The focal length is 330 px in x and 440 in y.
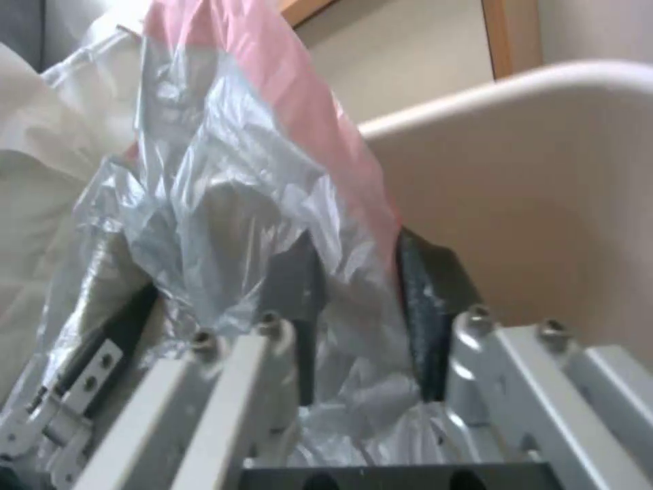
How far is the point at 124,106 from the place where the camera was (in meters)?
0.463

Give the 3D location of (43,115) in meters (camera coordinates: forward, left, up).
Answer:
(0.320, 0.277, 0.096)

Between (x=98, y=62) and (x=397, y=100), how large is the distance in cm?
41.4

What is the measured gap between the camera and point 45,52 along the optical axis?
529 millimetres

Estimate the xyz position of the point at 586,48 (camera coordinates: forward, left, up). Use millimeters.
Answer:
(487, -390, 222)

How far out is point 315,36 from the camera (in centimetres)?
30.4

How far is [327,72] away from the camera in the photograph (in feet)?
1.053

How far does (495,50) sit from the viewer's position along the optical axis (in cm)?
24.9

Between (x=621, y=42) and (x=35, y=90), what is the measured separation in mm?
730

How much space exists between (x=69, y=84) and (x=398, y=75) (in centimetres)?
41.6

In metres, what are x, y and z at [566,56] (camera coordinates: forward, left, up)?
(0.505, -0.372, 0.221)

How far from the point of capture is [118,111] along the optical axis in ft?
1.505

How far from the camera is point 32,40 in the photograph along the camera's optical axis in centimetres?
49.4

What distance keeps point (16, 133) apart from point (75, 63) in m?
0.167

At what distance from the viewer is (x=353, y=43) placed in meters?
0.294

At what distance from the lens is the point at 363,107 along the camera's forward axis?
32.4 cm

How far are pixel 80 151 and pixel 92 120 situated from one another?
107mm
